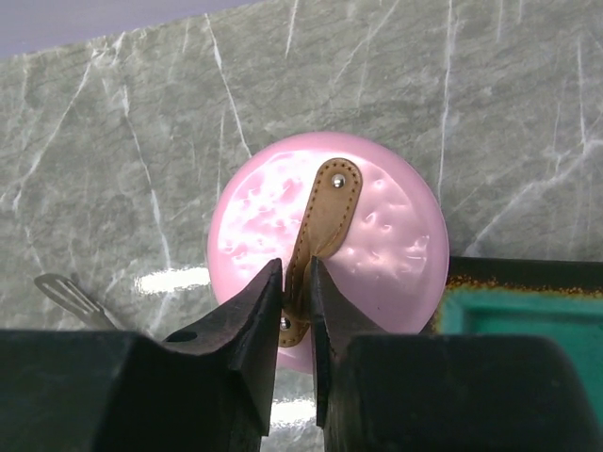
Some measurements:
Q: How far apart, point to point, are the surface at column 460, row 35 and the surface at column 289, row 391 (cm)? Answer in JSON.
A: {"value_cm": 35.1}
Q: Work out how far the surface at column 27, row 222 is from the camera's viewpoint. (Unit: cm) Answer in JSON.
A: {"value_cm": 35.6}
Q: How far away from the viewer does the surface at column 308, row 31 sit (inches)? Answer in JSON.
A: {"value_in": 13.7}
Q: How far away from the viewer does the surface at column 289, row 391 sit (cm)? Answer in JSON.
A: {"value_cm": 31.5}
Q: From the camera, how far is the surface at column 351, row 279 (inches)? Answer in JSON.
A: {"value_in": 6.2}
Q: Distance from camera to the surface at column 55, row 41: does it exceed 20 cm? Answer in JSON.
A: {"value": true}
